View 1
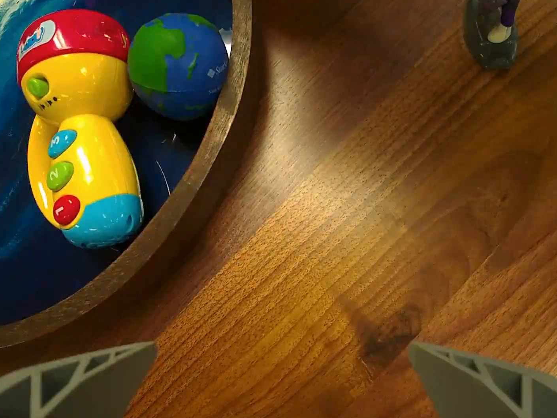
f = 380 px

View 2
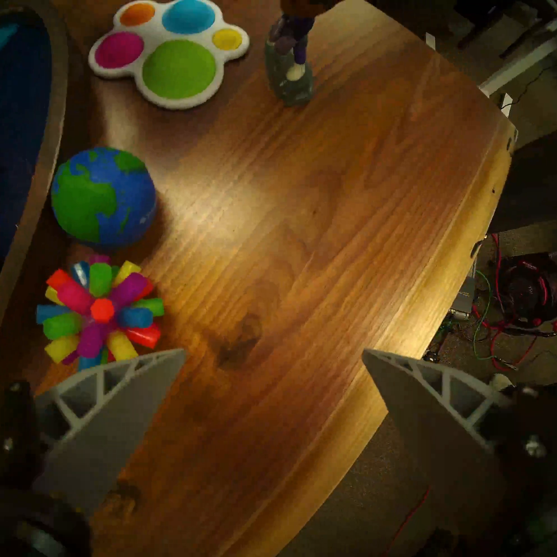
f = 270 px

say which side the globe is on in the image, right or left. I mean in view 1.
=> left
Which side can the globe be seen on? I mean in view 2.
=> left
